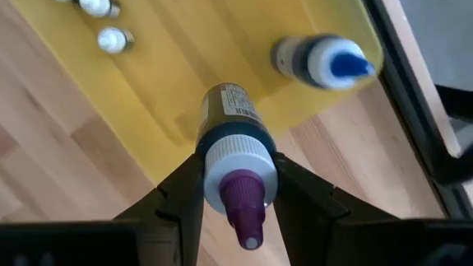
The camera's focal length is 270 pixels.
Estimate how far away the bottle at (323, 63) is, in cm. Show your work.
Actual size ≈ 3.2 cm
Endpoints: (323, 35), (323, 88)
Apparent size = 88 − 35 = 53 px
Depth = focal length × actual size ÷ apparent size = 270 × 3.2 ÷ 53 = 16.3 cm
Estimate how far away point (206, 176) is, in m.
0.094
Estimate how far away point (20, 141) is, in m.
0.262
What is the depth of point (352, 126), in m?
0.265
